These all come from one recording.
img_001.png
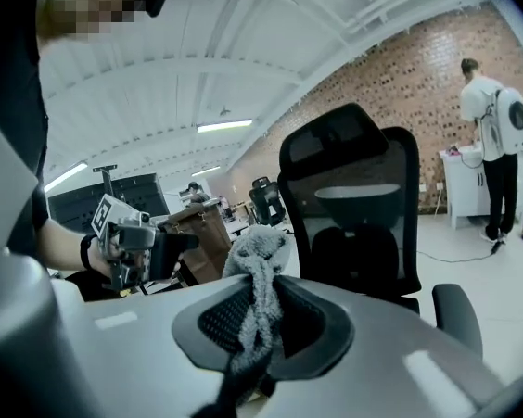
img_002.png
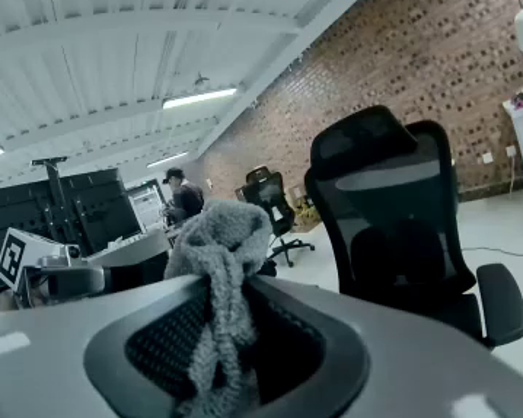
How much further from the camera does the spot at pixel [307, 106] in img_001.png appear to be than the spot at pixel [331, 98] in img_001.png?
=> 42 cm.
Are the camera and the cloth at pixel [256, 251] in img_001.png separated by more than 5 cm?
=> Yes.
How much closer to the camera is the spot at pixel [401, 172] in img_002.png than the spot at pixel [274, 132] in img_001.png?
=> 254 cm.
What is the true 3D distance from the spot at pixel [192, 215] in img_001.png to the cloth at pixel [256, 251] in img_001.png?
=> 61 cm.
